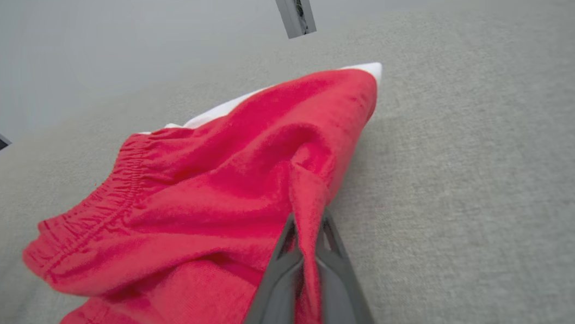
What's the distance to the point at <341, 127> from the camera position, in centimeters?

11.6

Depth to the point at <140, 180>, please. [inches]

6.2

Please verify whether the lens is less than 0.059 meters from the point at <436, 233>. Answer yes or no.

No.

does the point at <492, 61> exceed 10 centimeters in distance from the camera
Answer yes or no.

Yes.

